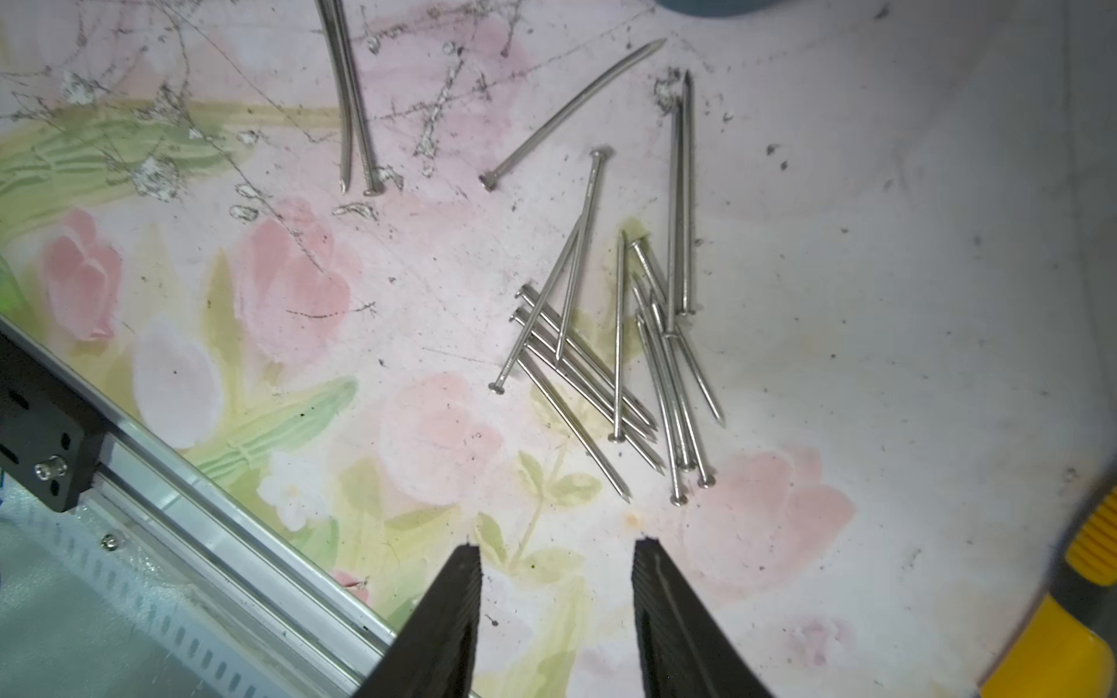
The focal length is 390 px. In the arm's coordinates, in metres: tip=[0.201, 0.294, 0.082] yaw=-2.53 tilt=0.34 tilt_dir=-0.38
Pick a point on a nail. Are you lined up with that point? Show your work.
Nail: at (544, 386)
Going straight down, the gripper lands at: (586, 440)
Error right in the picture ≈ -0.019 m
Error up in the picture ≈ 0.020 m
Picture right, in the arm's axes = (cos(yaw), sin(yaw)) = (cos(-2.53), sin(-2.53)) = (-0.819, -0.574)
Picture up, in the arm's axes = (-sin(yaw), cos(yaw)) = (0.574, -0.819)
Move = error right · picture right + error up · picture up = -0.019 · (-0.819, -0.574) + 0.020 · (0.574, -0.819) = (0.027, -0.005) m
New position = tip + move = (0.201, 0.294) + (0.027, -0.005) = (0.228, 0.289) m
Distance to move = √(0.027² + (-0.005)²) = 0.027 m
Lined up (within 0.02 m)? 0.027 ≥ 0.02, so no
